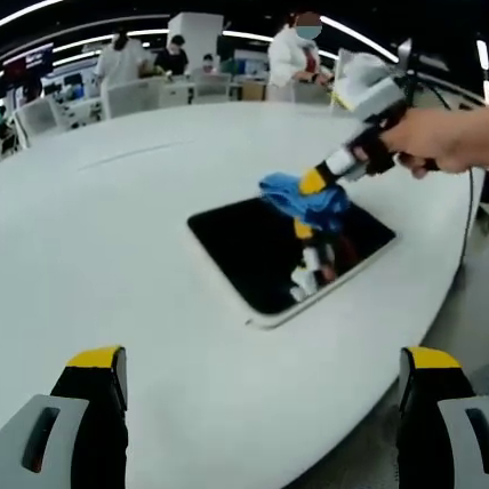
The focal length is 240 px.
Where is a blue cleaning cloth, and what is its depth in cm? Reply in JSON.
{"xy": [320, 209], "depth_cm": 28.9}
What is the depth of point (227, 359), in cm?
16.1
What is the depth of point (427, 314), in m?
0.199
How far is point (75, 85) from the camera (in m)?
3.639
